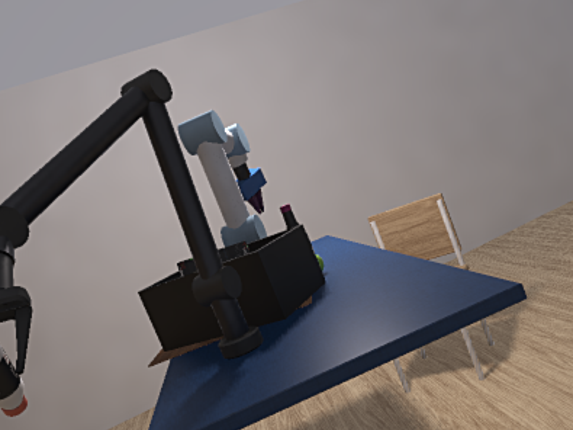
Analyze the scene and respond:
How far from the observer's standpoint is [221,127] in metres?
1.716

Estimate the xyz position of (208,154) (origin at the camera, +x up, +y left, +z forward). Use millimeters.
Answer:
(173, 226, 1675)

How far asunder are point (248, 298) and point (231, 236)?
0.383 m

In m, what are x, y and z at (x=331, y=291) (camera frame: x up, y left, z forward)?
(-0.189, -0.111, 1.399)

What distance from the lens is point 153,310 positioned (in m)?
1.459

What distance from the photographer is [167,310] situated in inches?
56.65

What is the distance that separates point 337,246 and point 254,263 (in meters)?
0.848

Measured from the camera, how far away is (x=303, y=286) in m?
1.416

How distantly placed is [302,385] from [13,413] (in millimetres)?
395

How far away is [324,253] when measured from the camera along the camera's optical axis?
2.057 metres

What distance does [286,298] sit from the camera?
1.329m

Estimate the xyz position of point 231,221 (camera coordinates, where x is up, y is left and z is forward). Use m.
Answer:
(-0.021, 0.162, 1.685)

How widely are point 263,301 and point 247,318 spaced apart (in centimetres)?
6.7

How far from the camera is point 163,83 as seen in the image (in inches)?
46.60

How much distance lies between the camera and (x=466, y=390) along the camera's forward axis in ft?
8.368

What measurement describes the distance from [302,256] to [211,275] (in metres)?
0.364

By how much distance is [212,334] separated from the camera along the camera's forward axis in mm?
1397
